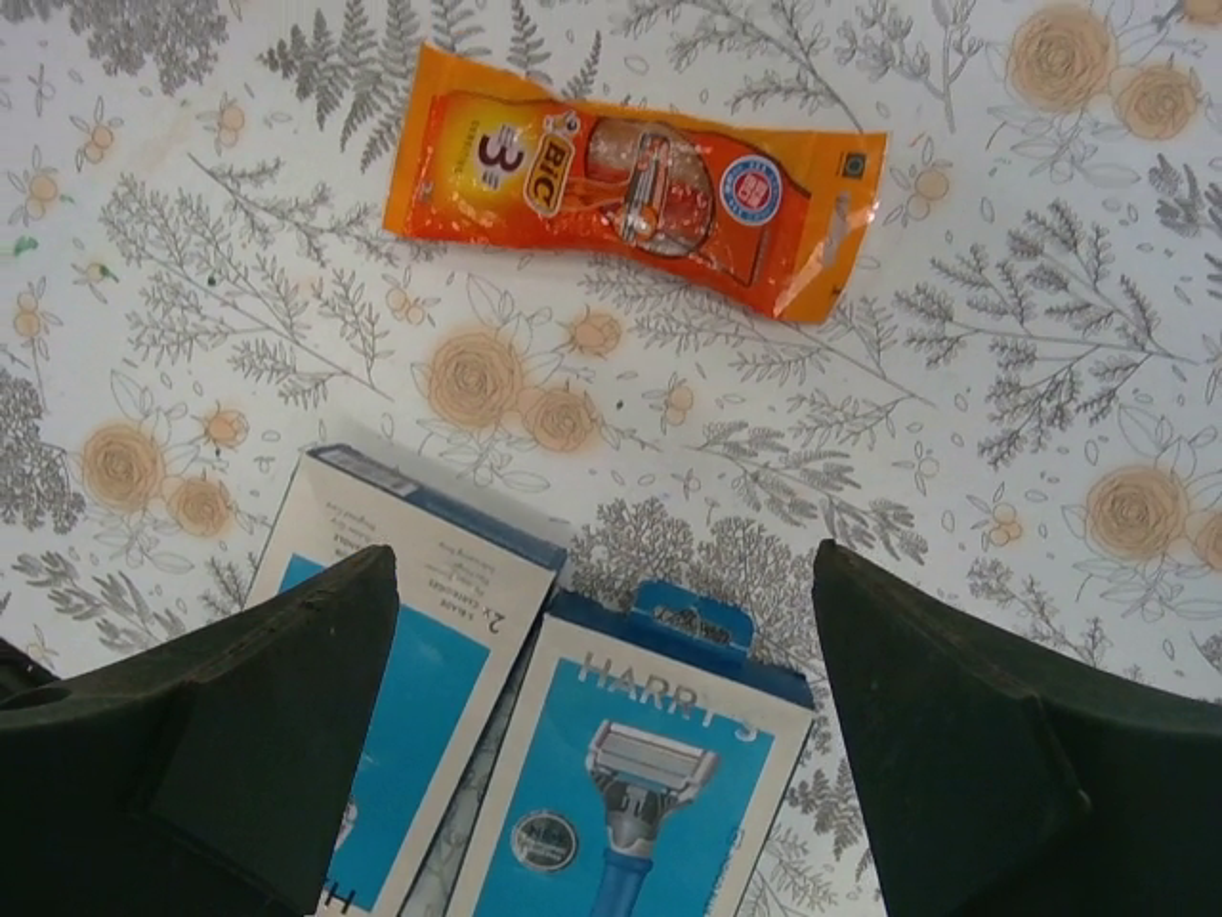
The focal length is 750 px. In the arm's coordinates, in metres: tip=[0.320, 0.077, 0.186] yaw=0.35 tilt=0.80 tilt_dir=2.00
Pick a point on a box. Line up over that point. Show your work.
Box: pixel (652, 749)
Spot straight below the gripper: (644, 481)
Offset right in the image ≈ 0.006 m
Offset up in the image ≈ -0.104 m
Image right, in the arm's axes = (cos(yaw), sin(yaw)) = (cos(0.35), sin(0.35)) = (0.939, 0.343)
Image up, in the arm's axes = (-sin(yaw), cos(yaw)) = (-0.343, 0.939)
Move = offset right * image right + offset up * image up = 0.006 * (0.939, 0.343) + (-0.104) * (-0.343, 0.939) = (0.041, -0.096) m
Target = tip + move = (0.320, 0.077) + (0.041, -0.096) = (0.361, -0.019) m
Length of the move = sqrt(0.041^2 + (-0.096)^2) = 0.104 m
Lined up to begin with (within 0.02 m)? 0.104 >= 0.02, so no
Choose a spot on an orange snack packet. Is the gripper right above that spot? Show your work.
Orange snack packet: pixel (739, 211)
Spot straight below the gripper: (644, 481)
Offset right in the image ≈ 0.037 m
Offset up in the image ≈ 0.106 m
Image right, in the arm's axes = (cos(yaw), sin(yaw)) = (cos(0.35), sin(0.35)) = (0.939, 0.343)
Image up, in the arm's axes = (-sin(yaw), cos(yaw)) = (-0.343, 0.939)
Move = offset right * image right + offset up * image up = 0.037 * (0.939, 0.343) + 0.106 * (-0.343, 0.939) = (-0.002, 0.112) m
Target = tip + move = (0.320, 0.077) + (-0.002, 0.112) = (0.318, 0.189) m
Length of the move = sqrt((-0.002)^2 + 0.112^2) = 0.112 m
Lined up (within 0.02 m)? 0.112 >= 0.02, so no
